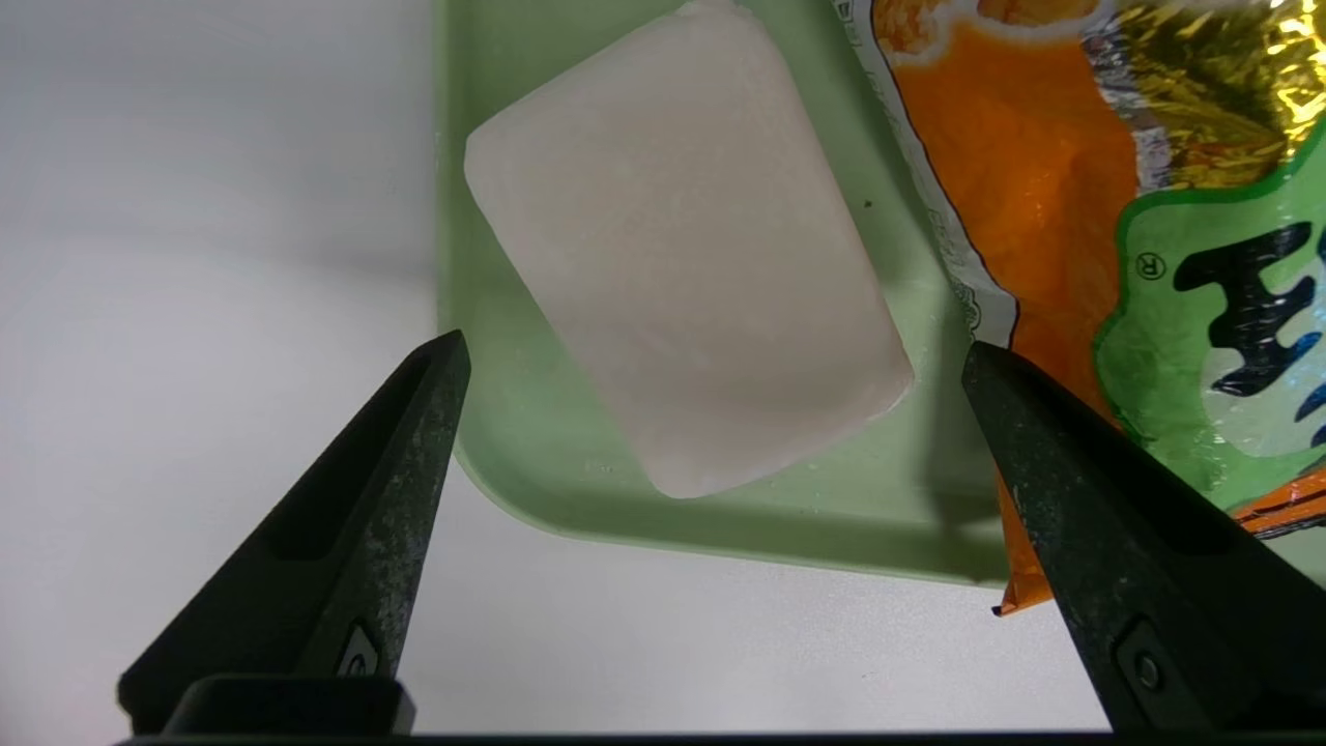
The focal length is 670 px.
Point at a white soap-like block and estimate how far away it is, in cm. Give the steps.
Location: (684, 249)
Endpoints: (586, 58), (819, 450)
Apparent span = √((819 − 586)² + (450 − 58)²) = 456 px
True span ≈ 8.5 cm
Distance = focal length × true span / apparent span = 670 × 8.5 / 456 = 12.5 cm
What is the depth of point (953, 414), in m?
0.163
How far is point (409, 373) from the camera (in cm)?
10.7
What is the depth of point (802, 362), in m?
0.129
